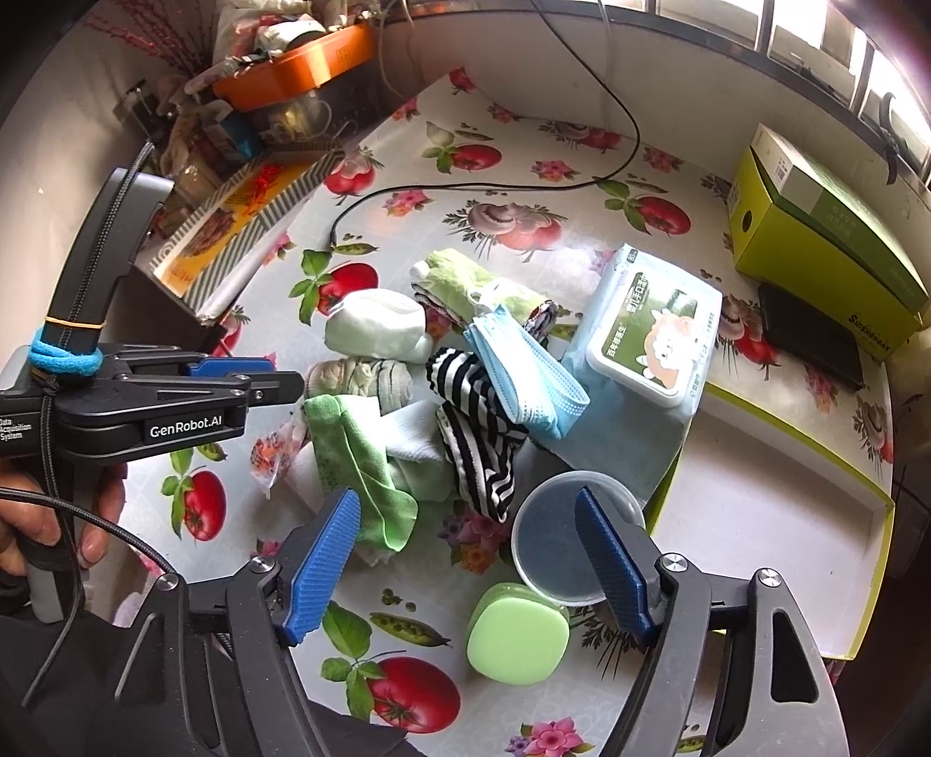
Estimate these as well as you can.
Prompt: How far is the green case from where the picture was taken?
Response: Estimated at 14.7 centimeters.

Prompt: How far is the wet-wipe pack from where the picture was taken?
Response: Estimated at 19.0 centimeters.

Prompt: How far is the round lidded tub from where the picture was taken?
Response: Estimated at 16.7 centimeters.

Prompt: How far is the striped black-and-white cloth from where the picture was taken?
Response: Estimated at 20.3 centimeters.

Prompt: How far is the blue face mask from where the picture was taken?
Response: Estimated at 17.7 centimeters.

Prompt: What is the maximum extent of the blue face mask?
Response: Probably 8.6 centimeters.

